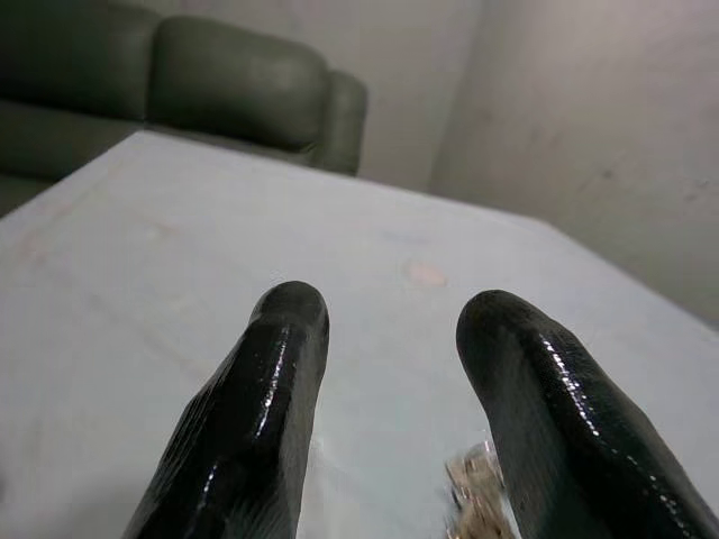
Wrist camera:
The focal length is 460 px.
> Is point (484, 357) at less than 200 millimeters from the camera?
Yes
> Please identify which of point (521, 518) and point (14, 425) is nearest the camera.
Point (521, 518)
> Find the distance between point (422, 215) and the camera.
765 millimeters
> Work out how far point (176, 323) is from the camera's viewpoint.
301 millimeters
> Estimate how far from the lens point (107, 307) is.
297 millimeters
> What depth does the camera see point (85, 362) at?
249 millimeters
